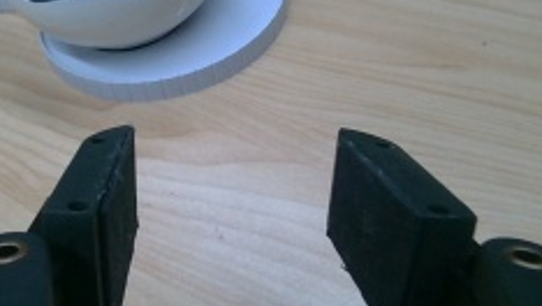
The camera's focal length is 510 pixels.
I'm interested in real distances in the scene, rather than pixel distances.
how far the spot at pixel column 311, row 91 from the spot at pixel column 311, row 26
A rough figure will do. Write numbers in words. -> six centimetres
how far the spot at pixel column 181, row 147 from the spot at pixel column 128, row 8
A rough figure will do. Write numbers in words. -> eight centimetres
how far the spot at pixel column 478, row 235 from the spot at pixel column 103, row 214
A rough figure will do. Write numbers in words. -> nineteen centimetres
